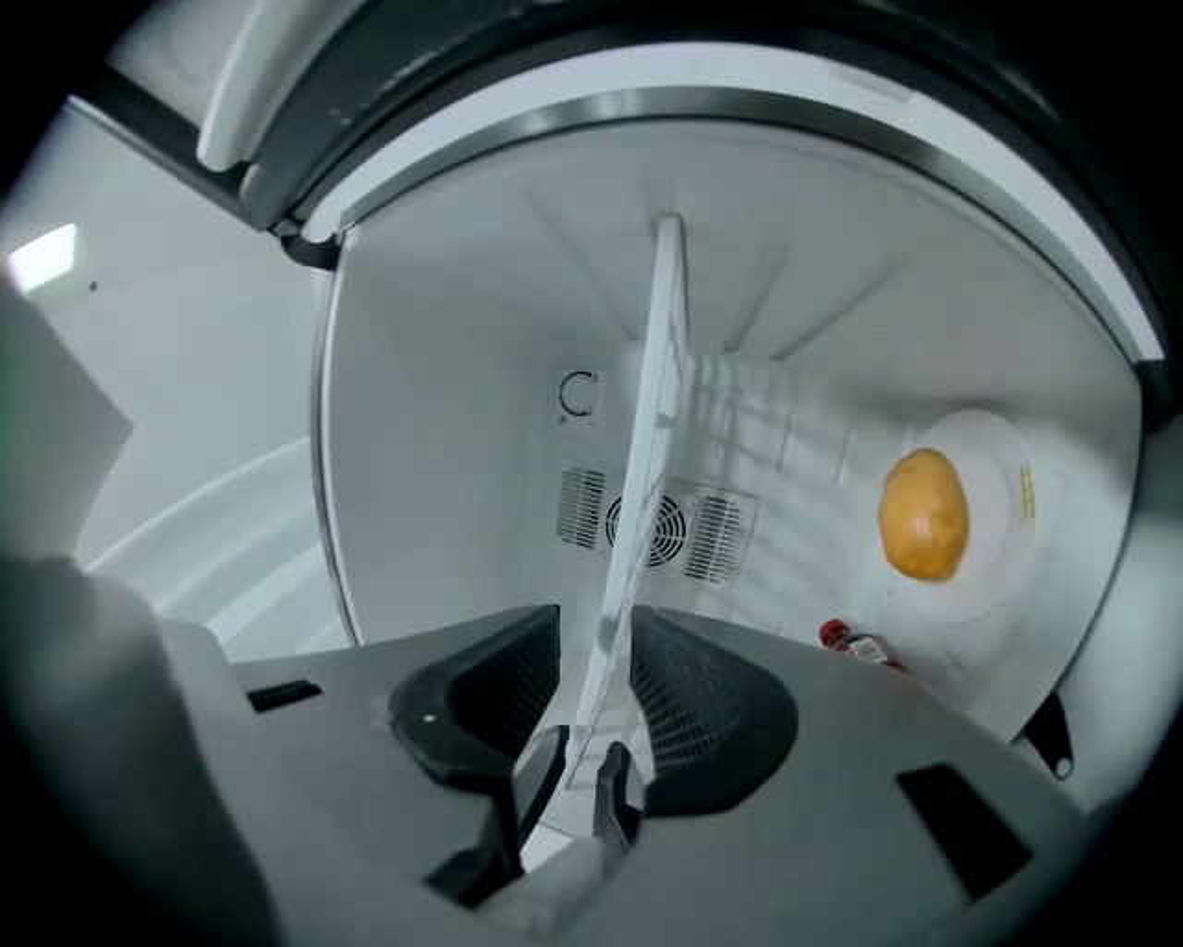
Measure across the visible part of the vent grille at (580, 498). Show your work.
True span ≈ 8.3 cm
Edges: (574, 543), (585, 468)
Apparent span = √((585 - 574)² + (543 - 468)²) = 76 px
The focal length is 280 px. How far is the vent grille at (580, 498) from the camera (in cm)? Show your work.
Depth = focal length × true span / apparent span = 280 × 8.3 / 76 = 30.6 cm
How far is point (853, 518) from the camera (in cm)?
21.7
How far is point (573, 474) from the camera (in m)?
0.29
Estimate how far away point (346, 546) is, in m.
0.14
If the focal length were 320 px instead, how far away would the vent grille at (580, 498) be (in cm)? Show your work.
Depth = focal length × true span / apparent span = 320 × 8.3 / 76 = 34.9 cm
